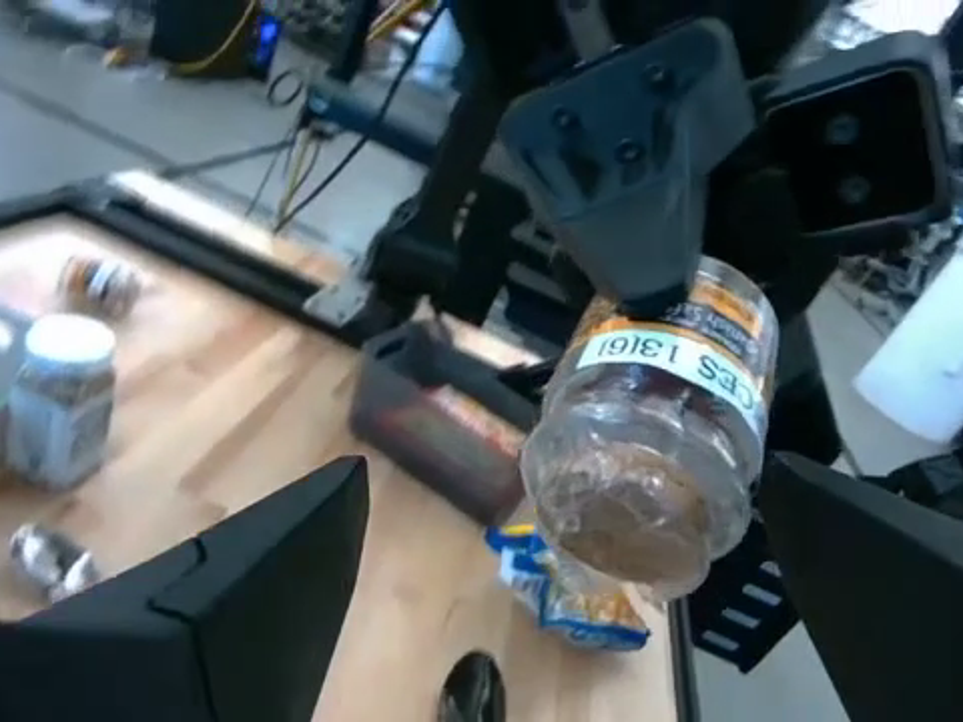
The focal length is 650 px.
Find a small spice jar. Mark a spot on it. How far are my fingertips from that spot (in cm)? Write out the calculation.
Where the fingertips would meet: pixel (567, 480), depth ≈ 11.0 cm
Small spice jar: pixel (63, 390), depth ≈ 38.4 cm
Forward = object depth - fingertip depth = 38.4 - 11.0 = 27.4 cm
Right of the fingertips ≈ -27.5 cm
Down from the fingertips ≈ -0.5 cm
Distance = √(forward² + right² + down²) = √(27.4² + (-27.5)² + (-0.5)²) = 38.8 cm
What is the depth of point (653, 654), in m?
0.521
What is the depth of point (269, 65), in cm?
481.0
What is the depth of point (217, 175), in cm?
316.3
